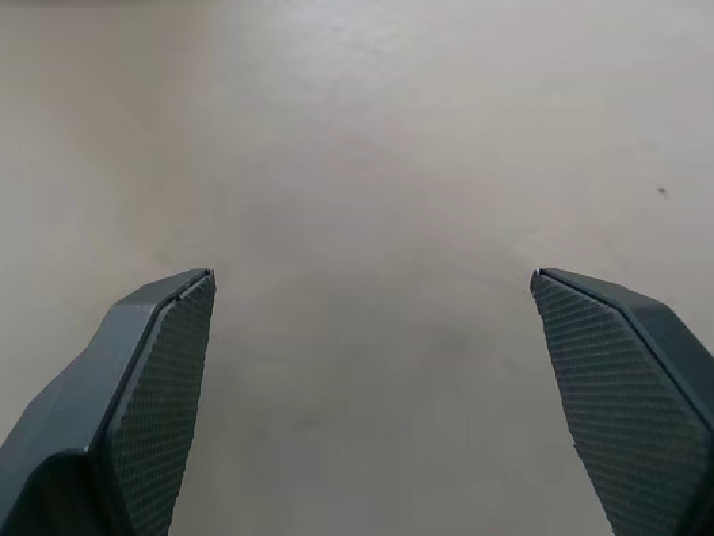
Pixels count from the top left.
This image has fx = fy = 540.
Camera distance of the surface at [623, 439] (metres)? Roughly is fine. 0.08 m
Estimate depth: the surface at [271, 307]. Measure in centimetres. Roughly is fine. 11 cm
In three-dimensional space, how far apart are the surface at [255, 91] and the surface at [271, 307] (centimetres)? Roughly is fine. 7 cm
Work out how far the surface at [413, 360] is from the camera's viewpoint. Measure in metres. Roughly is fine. 0.11 m
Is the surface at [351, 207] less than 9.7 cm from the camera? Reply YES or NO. NO
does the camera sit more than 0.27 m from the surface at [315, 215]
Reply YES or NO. NO
